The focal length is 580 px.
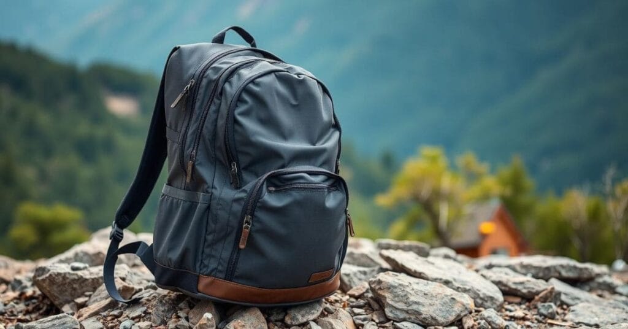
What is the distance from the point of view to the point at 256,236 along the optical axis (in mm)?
2922

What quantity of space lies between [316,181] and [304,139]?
279mm

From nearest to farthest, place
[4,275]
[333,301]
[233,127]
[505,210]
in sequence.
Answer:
1. [233,127]
2. [333,301]
3. [4,275]
4. [505,210]

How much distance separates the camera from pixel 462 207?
26891 millimetres

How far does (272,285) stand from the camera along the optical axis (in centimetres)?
300

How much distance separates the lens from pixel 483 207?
27781mm

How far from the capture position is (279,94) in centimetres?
313

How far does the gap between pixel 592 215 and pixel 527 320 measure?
25122 millimetres

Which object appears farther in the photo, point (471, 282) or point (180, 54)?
point (471, 282)

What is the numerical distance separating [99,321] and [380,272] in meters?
1.90

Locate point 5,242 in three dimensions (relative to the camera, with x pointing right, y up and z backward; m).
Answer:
(-28.96, -7.33, -53.97)

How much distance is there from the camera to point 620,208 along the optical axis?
11.9 m

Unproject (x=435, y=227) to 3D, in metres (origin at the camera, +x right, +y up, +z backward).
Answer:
(5.41, -2.81, -25.72)

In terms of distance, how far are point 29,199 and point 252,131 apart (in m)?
72.0

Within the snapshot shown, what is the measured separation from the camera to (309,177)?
9.94 feet

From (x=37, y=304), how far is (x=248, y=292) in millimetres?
1875

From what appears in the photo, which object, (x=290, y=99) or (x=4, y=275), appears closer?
(x=290, y=99)

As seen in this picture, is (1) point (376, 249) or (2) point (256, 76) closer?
(2) point (256, 76)

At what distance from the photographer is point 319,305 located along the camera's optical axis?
11.0 ft

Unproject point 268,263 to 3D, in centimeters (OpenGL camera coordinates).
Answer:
(-23, -51, -295)

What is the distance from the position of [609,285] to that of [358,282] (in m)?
2.30

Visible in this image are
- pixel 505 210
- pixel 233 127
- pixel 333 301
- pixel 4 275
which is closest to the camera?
pixel 233 127

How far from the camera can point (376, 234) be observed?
144 ft
